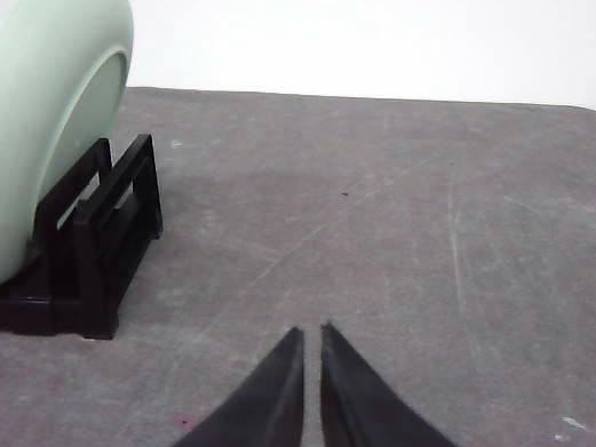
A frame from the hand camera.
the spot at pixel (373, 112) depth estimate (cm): 65.0
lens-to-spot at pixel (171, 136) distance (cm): 55.4
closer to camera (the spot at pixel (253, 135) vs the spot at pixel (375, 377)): spot at pixel (375, 377)
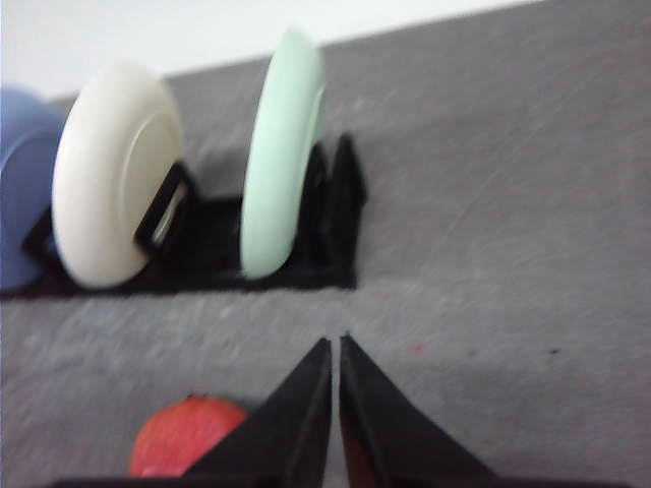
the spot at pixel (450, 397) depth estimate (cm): 30.5
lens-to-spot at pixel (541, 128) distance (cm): 45.1
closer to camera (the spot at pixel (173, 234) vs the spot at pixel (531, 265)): spot at pixel (531, 265)
